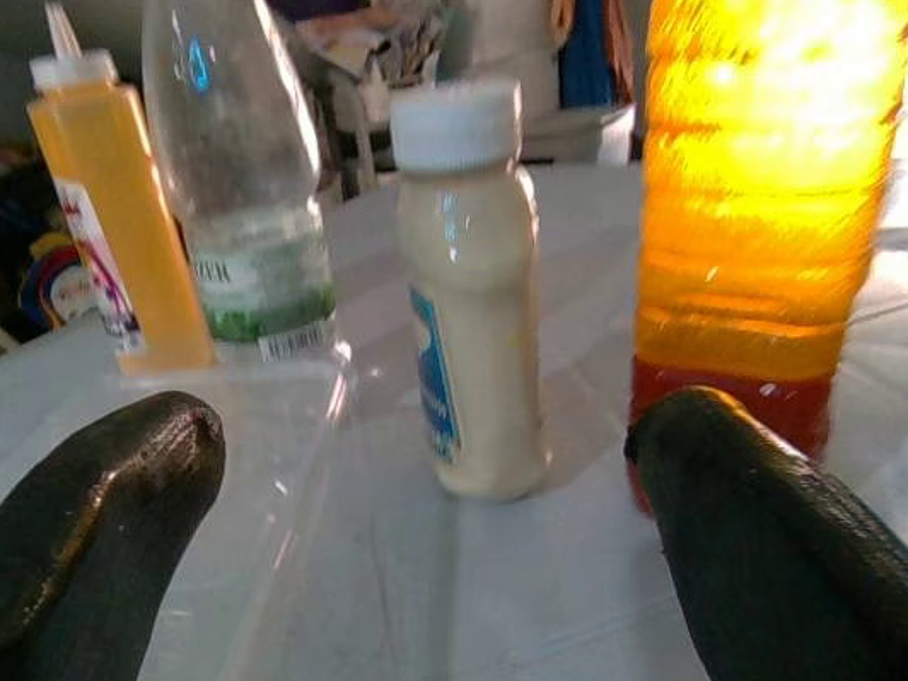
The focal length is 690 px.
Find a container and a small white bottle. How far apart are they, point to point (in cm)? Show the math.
Container: pixel (231, 122), depth ≈ 26.2 cm
Small white bottle: pixel (466, 207), depth ≈ 20.4 cm
Difference across the image ≈ 9.5 cm
Depth difference = 26.2 - 20.4 = 5.8 cm
Total distance = √(difference across the image² + depth difference²) = √(9.5² + 5.8²) = 11.1 cm
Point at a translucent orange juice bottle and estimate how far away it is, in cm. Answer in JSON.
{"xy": [87, 116], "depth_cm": 32.6}
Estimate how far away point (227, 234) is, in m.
0.279
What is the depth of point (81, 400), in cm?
37.2
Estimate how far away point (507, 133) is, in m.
0.199
